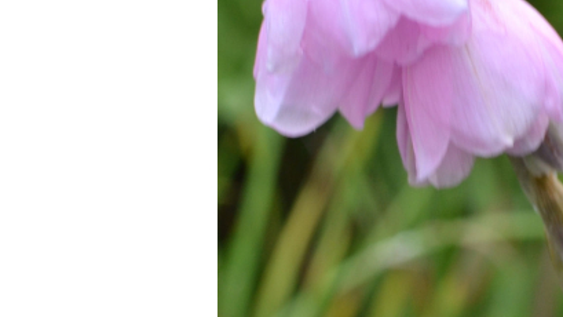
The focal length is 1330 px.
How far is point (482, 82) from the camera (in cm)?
17.7
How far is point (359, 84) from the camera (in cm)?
18.3
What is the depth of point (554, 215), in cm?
17.5
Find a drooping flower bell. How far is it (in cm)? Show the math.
Pixel: (489, 88)
Endpoints: (406, 166), (552, 28)
Apparent size = sqrt((552 - 406)^2 + (166 - 28)^2) = 201 px
Actual size: about 2.7 cm
Depth = focal length * actual size / apparent size = 1330 * 2.7 / 201 = 17.9 cm
